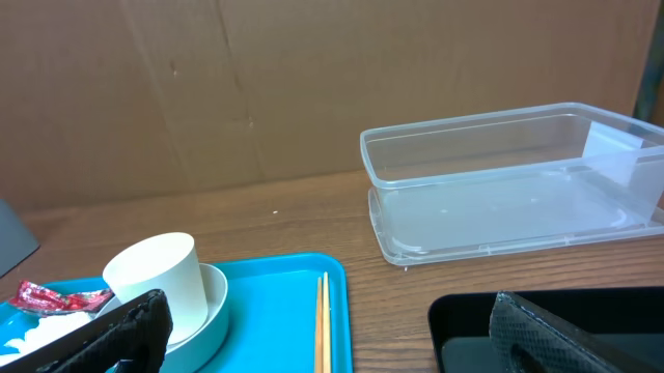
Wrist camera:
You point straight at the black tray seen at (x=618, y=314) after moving 22.1cm right and 12.5cm down.
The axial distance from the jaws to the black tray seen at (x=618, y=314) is 12.1cm.
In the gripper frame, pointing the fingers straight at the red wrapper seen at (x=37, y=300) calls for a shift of 32.2cm left and 19.8cm down.
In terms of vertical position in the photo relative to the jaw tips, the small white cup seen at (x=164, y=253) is further up.
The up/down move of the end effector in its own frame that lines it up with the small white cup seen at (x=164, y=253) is 12.1cm down.
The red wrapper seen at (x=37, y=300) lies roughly 43.1cm from the fingertips.
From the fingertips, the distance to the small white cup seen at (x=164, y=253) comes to 27.6cm.
